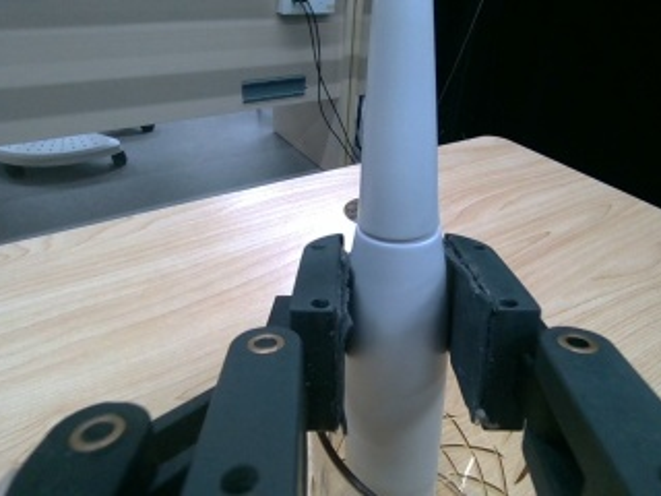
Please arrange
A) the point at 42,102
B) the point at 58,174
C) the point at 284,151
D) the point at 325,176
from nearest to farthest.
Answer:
1. the point at 325,176
2. the point at 42,102
3. the point at 58,174
4. the point at 284,151

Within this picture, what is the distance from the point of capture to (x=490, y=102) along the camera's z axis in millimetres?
1310

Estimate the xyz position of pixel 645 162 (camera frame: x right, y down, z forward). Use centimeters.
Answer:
(71.4, -19.5, 98.2)

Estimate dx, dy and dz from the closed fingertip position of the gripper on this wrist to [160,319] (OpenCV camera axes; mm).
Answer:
(-116, 36, 158)

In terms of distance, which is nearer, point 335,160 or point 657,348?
point 657,348

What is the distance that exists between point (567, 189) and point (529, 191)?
4.1 cm

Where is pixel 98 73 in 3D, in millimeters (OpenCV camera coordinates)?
(-565, -426, 1100)

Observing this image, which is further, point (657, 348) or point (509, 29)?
point (509, 29)

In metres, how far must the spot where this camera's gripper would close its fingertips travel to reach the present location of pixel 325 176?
0.327

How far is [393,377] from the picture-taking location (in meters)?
0.093

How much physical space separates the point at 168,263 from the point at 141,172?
1444mm

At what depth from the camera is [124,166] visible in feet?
5.399

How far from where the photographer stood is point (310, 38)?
132.7cm

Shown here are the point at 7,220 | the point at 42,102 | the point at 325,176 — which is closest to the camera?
the point at 325,176

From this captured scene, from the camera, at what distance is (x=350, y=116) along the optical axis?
4.970ft

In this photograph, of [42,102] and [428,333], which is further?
[42,102]

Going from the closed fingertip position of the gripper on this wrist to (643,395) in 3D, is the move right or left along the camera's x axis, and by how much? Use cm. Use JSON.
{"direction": "right", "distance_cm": 2.6}

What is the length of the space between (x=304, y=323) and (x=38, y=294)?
0.899 feet

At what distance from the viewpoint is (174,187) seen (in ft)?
5.064

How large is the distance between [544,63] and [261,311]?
116.6 cm

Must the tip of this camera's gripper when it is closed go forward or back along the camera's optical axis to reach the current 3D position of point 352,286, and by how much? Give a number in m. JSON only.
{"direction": "back", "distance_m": 0.019}

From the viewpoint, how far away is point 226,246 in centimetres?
33.2

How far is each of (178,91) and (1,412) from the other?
1.147 metres

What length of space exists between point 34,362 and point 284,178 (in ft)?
4.664

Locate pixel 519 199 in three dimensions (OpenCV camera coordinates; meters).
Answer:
(0.176, -0.045, 0.408)

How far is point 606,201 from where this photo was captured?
0.413 m

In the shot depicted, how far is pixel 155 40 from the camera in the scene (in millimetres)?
1125
